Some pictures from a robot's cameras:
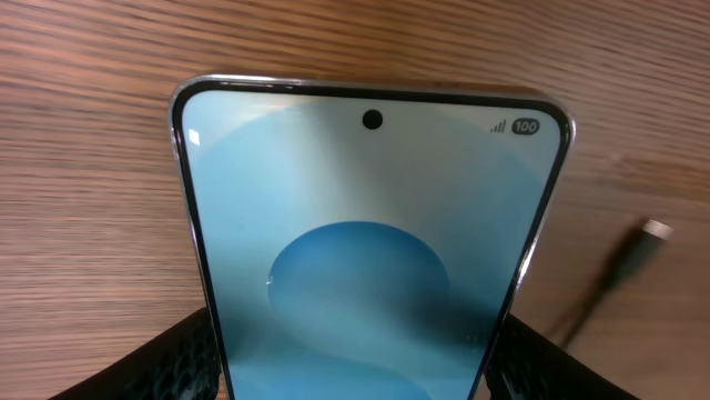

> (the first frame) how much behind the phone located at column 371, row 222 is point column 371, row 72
~1.6 inches
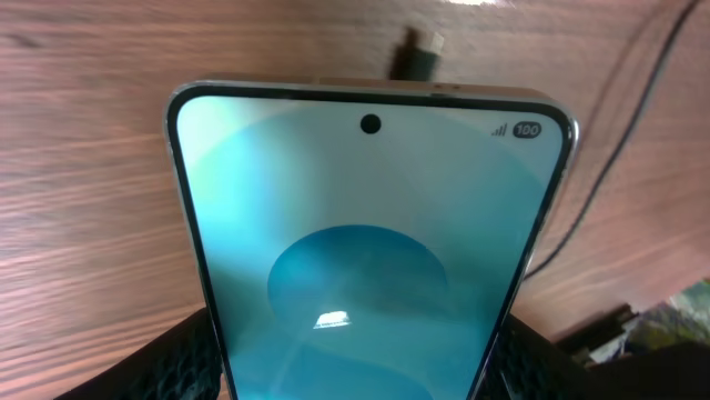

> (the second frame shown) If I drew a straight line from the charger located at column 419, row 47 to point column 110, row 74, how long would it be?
~4.0 inches
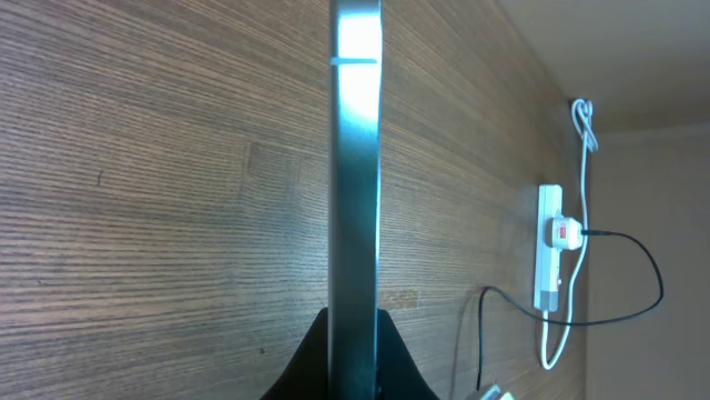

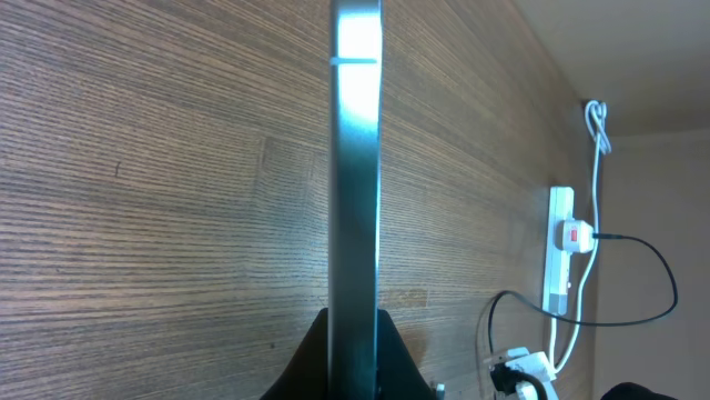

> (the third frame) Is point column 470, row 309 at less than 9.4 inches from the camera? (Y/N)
N
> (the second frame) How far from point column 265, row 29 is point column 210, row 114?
~2.4 inches
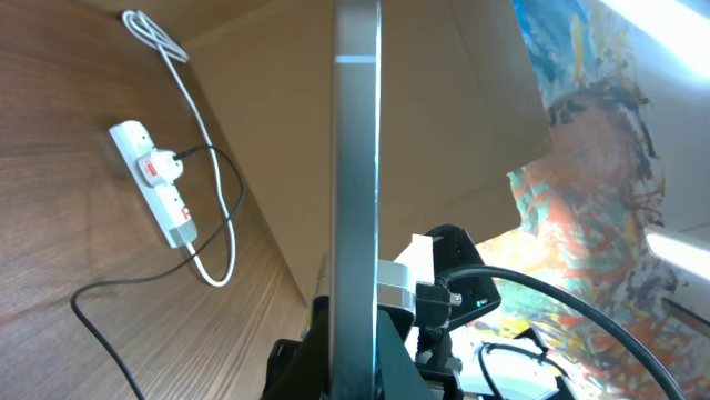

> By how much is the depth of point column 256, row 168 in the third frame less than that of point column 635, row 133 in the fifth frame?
90.2 inches
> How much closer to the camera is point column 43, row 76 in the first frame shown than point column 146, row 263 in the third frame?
2.8 inches
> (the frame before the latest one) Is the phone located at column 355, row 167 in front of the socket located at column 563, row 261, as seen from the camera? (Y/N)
Y
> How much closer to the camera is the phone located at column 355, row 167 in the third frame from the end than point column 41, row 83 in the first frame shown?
1.5 inches
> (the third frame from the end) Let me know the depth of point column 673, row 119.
~31.7 inches
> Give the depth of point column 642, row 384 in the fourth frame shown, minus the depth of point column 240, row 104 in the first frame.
28.8 inches
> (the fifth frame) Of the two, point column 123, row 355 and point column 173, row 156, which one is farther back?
point column 173, row 156
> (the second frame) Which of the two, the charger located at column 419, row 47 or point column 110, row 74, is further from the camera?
the charger located at column 419, row 47
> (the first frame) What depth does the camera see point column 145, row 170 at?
~4.5 inches
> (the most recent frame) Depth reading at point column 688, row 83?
~94.7 inches
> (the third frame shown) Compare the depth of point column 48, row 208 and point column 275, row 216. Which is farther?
point column 275, row 216
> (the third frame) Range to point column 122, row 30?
~6.3 inches
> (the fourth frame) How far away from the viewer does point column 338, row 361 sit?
~2.5 inches
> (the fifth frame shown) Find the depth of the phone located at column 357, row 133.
~2.5 inches
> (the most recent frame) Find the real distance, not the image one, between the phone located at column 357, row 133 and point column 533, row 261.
~120.5 inches
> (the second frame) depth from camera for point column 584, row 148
~8.8 inches
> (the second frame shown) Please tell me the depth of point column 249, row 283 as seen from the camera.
~3.1 inches
